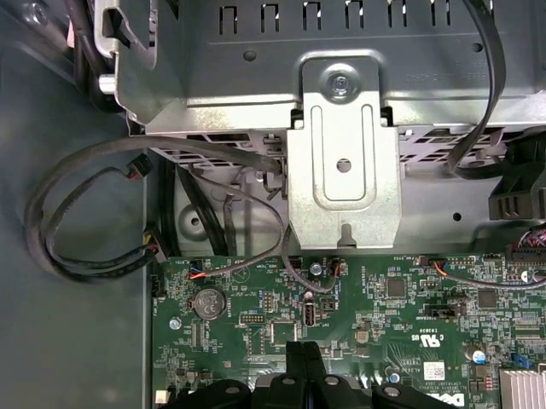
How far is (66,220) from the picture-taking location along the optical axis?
0.466ft

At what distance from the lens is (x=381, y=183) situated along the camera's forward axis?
143mm

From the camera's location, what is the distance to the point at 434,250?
233mm

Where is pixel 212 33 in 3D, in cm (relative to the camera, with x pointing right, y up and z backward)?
(-2.7, 7.9, -15.1)

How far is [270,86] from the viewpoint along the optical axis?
150mm

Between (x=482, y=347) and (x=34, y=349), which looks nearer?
(x=34, y=349)

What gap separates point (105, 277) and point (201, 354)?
97mm

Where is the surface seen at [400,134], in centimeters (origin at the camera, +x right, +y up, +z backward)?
(6.0, 3.5, -15.7)

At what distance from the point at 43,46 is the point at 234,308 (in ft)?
0.566

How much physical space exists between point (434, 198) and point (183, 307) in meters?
0.188

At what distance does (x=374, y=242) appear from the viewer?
5.61 inches

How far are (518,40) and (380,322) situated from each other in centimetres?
16.8

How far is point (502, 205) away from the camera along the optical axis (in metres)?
0.168

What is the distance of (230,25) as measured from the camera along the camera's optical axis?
151 millimetres

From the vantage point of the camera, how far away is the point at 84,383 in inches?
6.09

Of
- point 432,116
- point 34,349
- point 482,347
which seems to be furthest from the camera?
point 482,347

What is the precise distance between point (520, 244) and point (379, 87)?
0.498 feet

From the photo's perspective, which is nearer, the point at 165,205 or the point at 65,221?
the point at 65,221

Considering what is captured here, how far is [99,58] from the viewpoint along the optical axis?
132mm

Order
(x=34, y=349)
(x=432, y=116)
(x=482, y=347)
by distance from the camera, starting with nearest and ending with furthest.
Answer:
(x=34, y=349), (x=432, y=116), (x=482, y=347)

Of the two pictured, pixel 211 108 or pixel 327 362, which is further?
pixel 327 362

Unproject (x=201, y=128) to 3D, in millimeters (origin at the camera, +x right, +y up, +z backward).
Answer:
(-32, 36, -152)

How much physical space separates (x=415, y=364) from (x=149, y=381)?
6.84 inches
